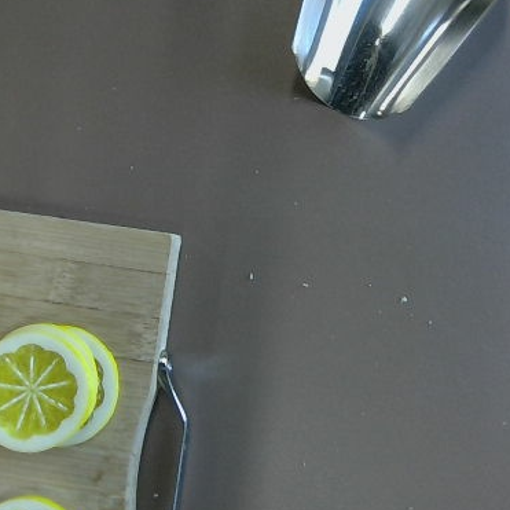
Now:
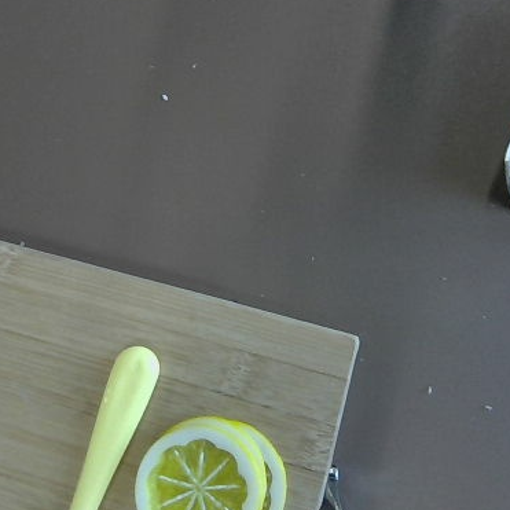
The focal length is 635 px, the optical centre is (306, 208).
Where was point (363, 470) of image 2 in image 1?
[197, 356]
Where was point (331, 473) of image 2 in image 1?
[162, 361]
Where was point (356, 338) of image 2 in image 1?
[176, 236]
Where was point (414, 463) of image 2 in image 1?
[243, 345]
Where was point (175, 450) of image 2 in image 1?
[5, 357]
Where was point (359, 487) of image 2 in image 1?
[194, 372]
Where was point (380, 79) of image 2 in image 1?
out of view
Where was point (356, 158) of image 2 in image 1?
[164, 67]
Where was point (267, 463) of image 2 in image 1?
[97, 359]
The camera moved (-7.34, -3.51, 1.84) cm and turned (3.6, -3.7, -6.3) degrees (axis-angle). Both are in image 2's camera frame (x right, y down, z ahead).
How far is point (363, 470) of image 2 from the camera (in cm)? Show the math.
In image 1: (197, 356)
Lens distortion: small
Corrected for the turn = (197, 356) rotated by (-3.6, 3.7, 6.3) degrees = (220, 386)
Disparity in x = 220 - 363 = -143 px
Pixels from centre = 220 - 306 = -86 px
Depth = (focal length · move right - pixels from centre · move ahead) / disparity = (635 · (-7.34) - (-86) · 1.84) / (-143) = (-4660.9 - (-158.24)) / (-143) = -4502.66 / (-143) = 31.5 cm
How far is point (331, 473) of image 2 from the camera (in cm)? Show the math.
In image 1: (162, 361)
Lens distortion: small
Corrected for the turn = (162, 361) rotated by (-3.6, 3.7, 6.3) degrees = (184, 387)
Disparity in x = 184 - 331 = -147 px
Pixels from centre = 184 - 306 = -122 px
Depth = (focal length · move right - pixels from centre · move ahead) / disparity = (635 · (-7.34) - (-122) · 1.84) / (-147) = (-4660.9 - (-224.48)) / (-147) = -4436.42 / (-147) = 30.2 cm
